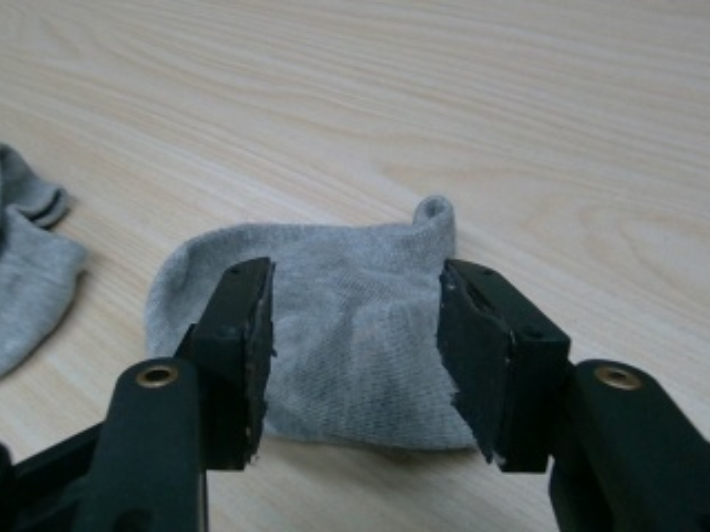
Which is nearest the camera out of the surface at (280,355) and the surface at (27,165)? surface at (280,355)
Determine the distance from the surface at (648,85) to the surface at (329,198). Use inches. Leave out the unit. 6.0
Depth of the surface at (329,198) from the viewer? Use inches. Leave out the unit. 7.6
